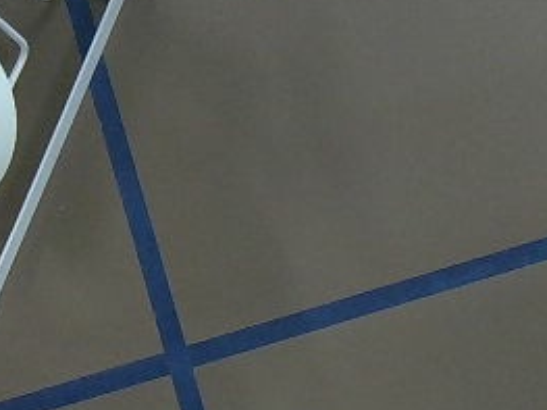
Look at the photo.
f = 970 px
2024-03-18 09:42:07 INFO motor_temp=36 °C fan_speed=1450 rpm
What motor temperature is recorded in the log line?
36 °C
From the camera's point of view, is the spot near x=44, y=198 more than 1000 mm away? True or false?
False
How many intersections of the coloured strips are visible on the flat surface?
There is one intersection visible.
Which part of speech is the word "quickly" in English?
An adverb
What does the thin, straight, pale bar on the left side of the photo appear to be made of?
Possibly metal or plastic
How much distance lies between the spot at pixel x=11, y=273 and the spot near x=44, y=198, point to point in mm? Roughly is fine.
36
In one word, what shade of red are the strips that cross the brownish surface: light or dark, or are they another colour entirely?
Blue
